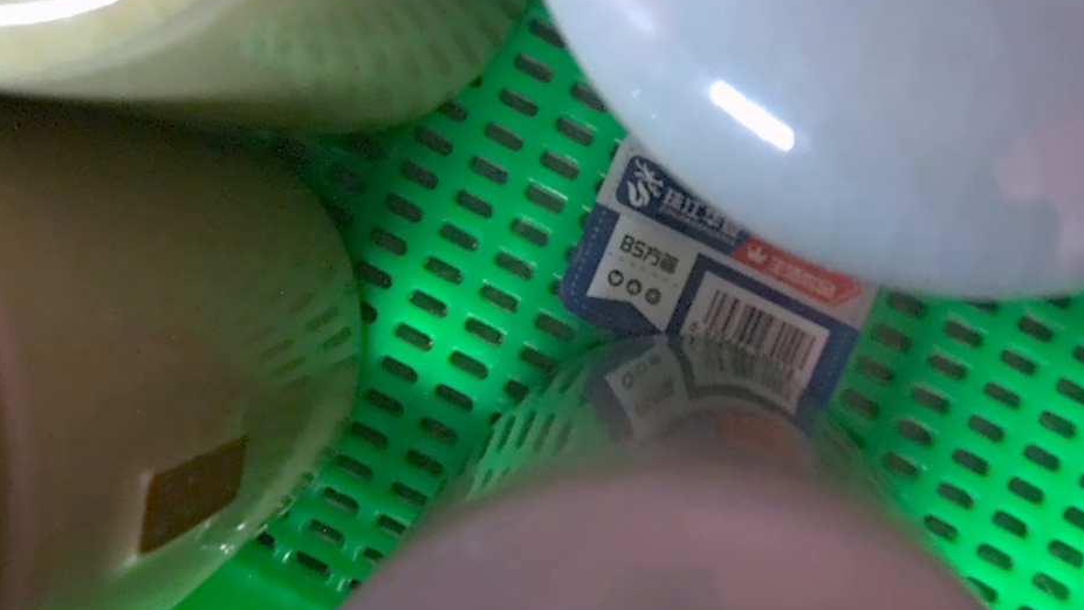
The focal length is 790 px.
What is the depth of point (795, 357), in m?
0.149
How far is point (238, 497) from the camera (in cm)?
10.7
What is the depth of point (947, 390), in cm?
14.9
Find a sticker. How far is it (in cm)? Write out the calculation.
Pixel: (666, 272)
Edges: (588, 219), (846, 364)
Apparent span = sqrt((846 - 588)**2 + (364 - 219)**2) = 296 px
Actual span ~ 5.5 cm
Distance from the camera = focal length * actual span / apparent span = 790 * 5.5 / 296 = 14.7 cm
